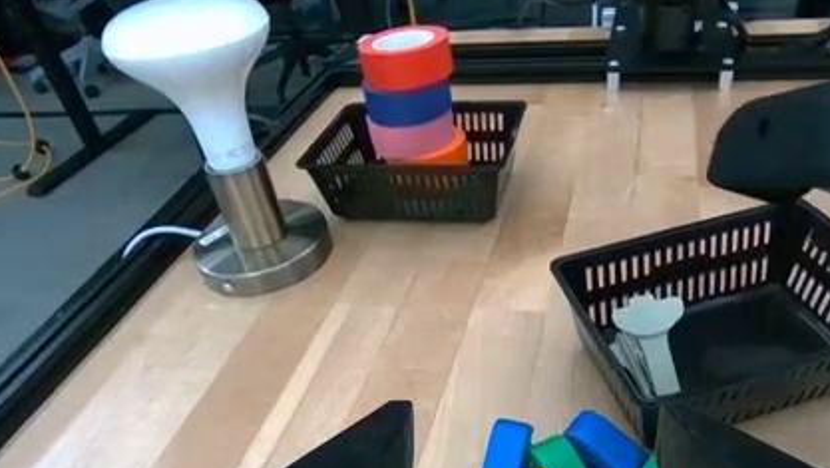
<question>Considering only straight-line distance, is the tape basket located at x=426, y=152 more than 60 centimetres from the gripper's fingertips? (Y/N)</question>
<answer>N</answer>
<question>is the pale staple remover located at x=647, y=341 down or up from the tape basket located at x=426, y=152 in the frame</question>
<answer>down</answer>
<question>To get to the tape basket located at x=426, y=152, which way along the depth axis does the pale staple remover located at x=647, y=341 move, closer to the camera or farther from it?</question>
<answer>farther</answer>
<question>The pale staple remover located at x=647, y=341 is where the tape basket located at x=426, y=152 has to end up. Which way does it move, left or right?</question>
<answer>right</answer>
